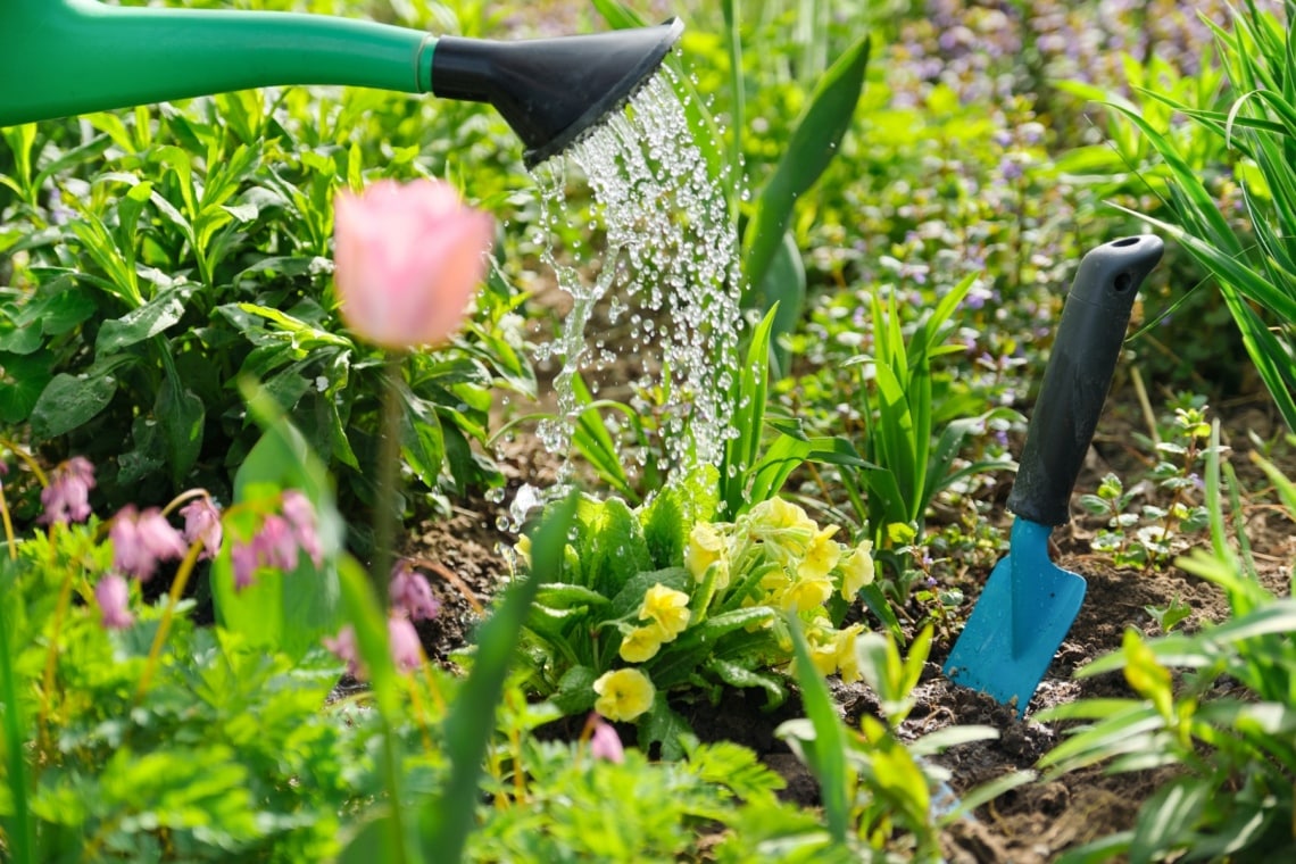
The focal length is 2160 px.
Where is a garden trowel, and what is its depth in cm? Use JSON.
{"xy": [1049, 480], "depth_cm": 110.6}
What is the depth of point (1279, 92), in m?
1.206
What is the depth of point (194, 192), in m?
1.209
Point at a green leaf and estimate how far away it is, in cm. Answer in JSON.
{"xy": [299, 588], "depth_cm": 97.0}
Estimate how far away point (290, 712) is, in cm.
90.2
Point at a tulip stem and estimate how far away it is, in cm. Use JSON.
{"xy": [387, 476], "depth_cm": 83.9}
